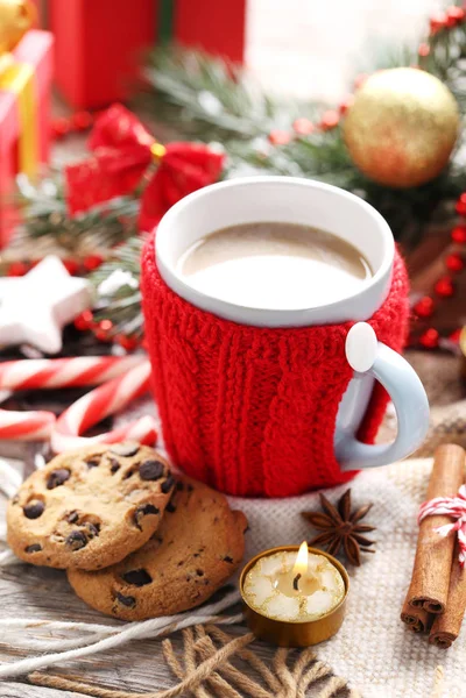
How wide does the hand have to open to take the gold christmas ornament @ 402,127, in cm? 5.3 centimeters
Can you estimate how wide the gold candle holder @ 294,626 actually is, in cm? 3.6 centimeters
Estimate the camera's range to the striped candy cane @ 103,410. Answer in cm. 64.2 centimeters
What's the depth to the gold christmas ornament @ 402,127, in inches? 26.6 inches
